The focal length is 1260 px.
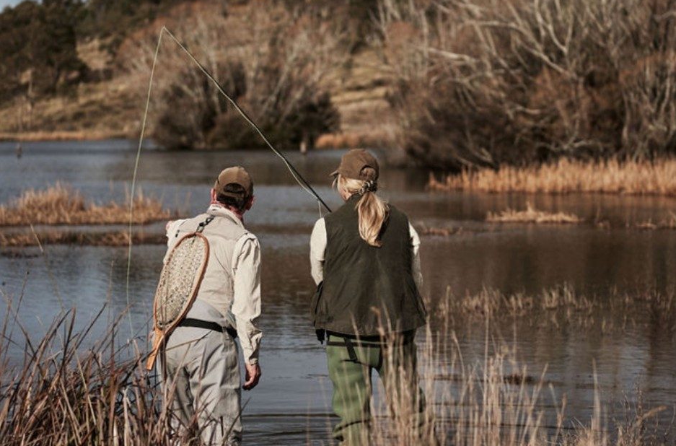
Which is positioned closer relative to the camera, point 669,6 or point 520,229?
point 520,229

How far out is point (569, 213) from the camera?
30.0 m

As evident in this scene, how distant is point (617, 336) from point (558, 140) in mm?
29544

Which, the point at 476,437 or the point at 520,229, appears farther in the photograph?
the point at 520,229

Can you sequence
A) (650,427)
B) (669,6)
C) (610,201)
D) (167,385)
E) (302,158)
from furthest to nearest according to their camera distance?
(302,158), (669,6), (610,201), (650,427), (167,385)

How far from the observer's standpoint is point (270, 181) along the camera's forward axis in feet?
150

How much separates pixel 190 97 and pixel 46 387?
71577 mm

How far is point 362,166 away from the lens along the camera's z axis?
251 inches

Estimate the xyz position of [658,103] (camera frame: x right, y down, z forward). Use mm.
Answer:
(10158, -3783, 40559)

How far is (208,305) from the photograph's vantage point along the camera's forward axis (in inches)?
252

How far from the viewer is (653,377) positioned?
10.8 metres

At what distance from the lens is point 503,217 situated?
28607 millimetres

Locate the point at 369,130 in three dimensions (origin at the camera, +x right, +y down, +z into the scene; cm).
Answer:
(194, -563, 7769)

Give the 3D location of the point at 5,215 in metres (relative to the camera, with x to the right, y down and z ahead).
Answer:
(-7.53, -0.17, 28.42)

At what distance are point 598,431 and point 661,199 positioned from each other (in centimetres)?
2855

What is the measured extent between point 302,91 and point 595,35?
37839mm

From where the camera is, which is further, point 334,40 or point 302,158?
point 334,40

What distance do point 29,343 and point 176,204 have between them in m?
25.0

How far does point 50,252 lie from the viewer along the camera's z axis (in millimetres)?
21805

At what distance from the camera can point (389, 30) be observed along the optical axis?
56352mm

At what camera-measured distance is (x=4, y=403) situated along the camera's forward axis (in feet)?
18.8

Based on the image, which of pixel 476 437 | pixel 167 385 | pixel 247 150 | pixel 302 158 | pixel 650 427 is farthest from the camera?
pixel 247 150

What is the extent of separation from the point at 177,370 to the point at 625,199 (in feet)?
97.8
